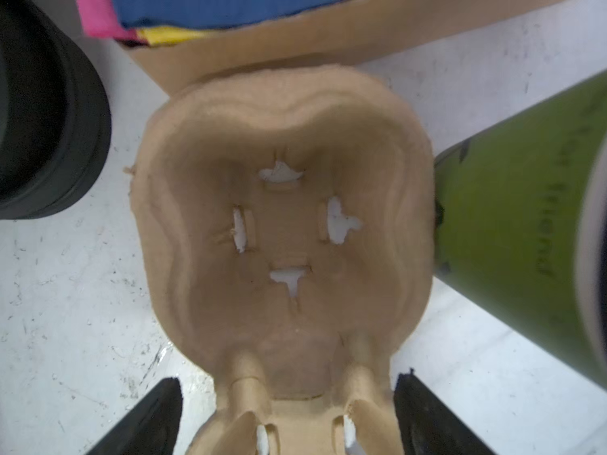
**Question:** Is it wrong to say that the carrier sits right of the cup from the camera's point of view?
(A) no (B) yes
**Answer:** (B) yes

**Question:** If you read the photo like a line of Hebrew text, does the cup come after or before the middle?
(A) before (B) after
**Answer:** (A) before

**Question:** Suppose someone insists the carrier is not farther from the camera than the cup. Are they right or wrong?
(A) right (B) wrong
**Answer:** (B) wrong

